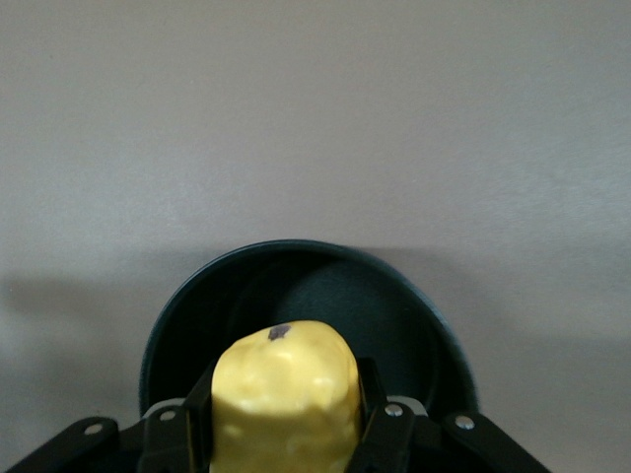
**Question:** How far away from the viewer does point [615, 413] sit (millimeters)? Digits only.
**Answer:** 230

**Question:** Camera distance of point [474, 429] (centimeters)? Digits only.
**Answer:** 10.2

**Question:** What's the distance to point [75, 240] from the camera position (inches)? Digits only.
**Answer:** 12.1

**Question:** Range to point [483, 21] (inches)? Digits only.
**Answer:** 9.5

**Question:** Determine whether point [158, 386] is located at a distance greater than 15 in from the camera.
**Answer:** No

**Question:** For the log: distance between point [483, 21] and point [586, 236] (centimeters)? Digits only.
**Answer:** 15.1

